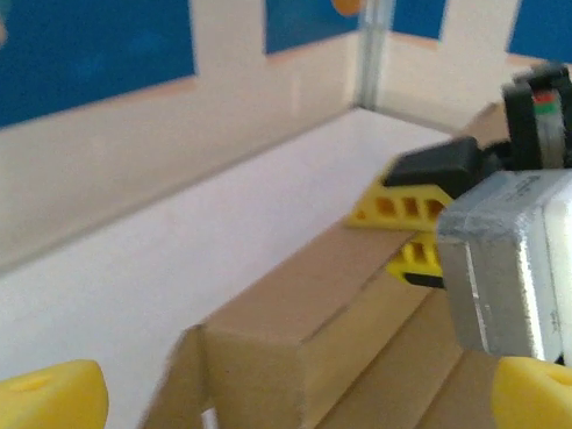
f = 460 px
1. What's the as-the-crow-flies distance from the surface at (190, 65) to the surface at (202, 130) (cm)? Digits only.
9.1
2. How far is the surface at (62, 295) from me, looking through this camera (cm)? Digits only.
42.5
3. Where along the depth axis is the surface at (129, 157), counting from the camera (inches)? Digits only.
21.6
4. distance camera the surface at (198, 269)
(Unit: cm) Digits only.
45.8
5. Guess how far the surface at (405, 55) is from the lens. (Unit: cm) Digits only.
82.2
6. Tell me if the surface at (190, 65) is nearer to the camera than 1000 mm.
Yes.
